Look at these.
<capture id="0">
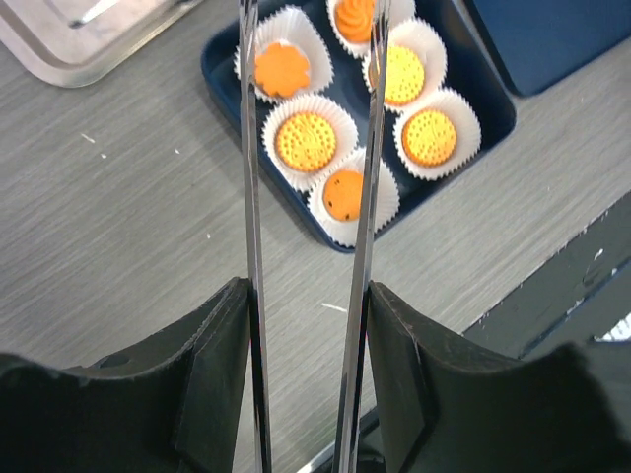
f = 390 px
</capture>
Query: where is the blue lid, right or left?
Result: right
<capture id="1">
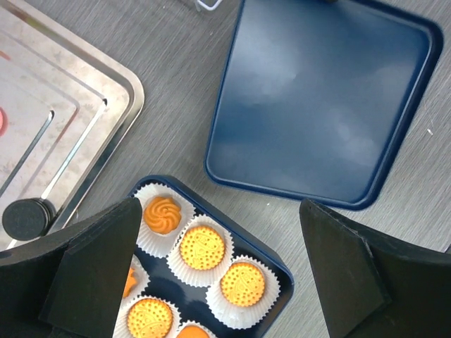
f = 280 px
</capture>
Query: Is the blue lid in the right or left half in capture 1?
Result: right
